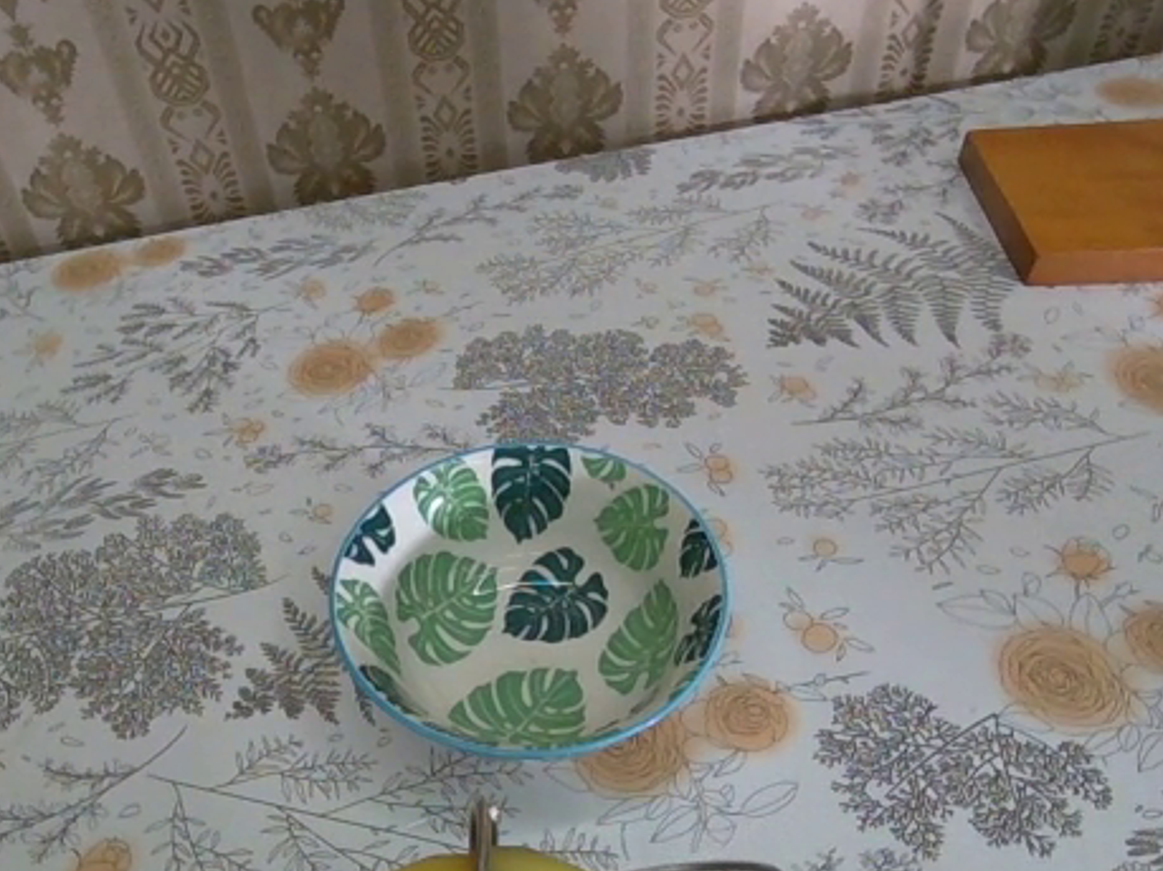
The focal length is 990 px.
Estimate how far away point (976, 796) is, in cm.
30.3
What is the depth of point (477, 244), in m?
0.532
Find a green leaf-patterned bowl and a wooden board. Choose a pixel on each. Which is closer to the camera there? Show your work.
Green leaf-patterned bowl: at (533, 591), depth ≈ 35.8 cm
Wooden board: at (1105, 198), depth ≈ 47.7 cm
Depths: 35.8 < 47.7
Closer: green leaf-patterned bowl
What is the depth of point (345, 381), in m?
0.467
